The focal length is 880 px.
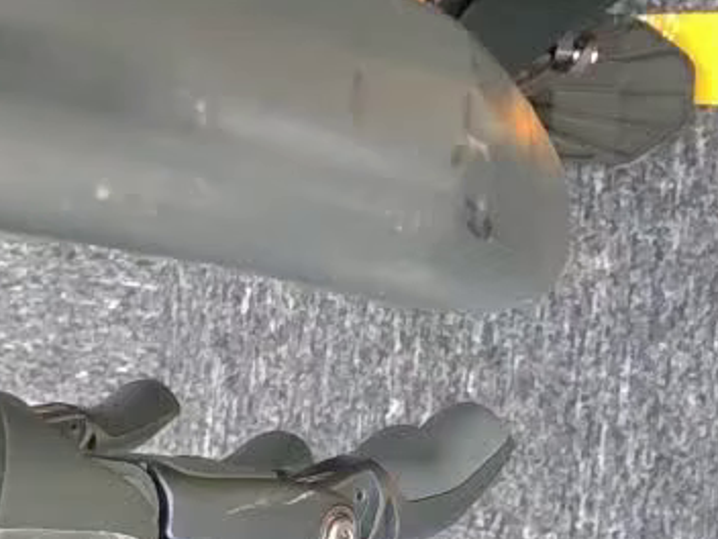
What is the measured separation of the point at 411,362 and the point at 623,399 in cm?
18.8

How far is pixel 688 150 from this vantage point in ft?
2.387

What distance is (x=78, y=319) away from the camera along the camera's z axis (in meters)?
1.000

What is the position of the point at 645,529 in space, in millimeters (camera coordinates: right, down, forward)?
(230, 210, 752)

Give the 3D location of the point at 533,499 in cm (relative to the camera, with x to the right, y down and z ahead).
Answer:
(14.8, 19.7, 79.0)

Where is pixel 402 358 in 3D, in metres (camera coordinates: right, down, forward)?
(0.038, 0.082, 0.839)

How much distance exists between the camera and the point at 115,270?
974mm

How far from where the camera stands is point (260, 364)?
0.902 meters

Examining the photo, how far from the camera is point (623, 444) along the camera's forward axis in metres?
0.758

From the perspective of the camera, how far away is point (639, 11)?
738 millimetres

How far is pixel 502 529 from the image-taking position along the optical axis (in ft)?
2.632

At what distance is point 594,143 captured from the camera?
2.419 feet

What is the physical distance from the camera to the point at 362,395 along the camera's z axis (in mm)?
857
